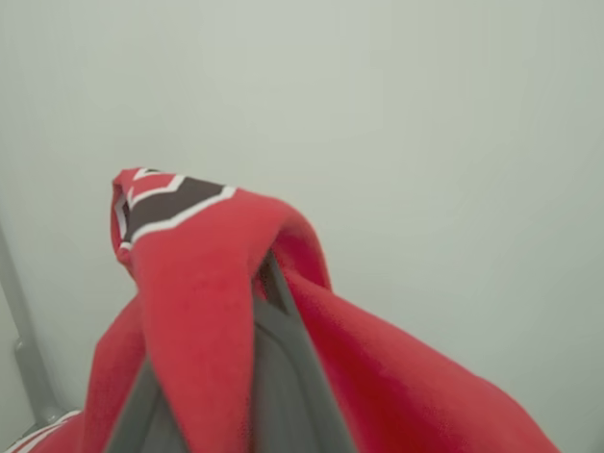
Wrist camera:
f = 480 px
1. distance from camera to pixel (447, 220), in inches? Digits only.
20.3
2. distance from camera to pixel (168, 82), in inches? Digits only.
21.9
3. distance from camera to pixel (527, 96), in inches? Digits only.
18.1
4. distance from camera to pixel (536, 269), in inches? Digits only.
20.0
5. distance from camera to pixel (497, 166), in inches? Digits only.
19.1
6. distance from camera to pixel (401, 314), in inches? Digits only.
22.3
